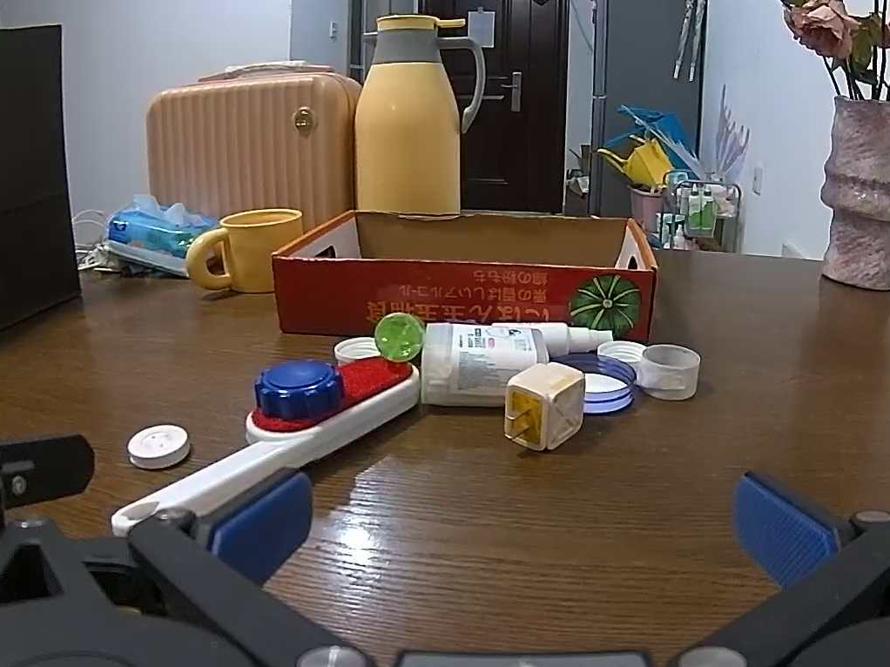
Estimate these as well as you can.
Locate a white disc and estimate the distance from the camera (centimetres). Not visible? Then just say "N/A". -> <158, 445>, 34.6 centimetres
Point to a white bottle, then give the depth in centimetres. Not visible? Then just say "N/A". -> <481, 365>, 41.4 centimetres
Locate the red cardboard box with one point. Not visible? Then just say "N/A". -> <463, 295>
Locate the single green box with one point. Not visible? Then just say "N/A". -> N/A
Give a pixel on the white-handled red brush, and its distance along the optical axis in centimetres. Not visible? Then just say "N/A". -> <315, 434>, 34.5 centimetres
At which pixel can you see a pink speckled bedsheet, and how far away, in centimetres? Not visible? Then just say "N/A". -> N/A
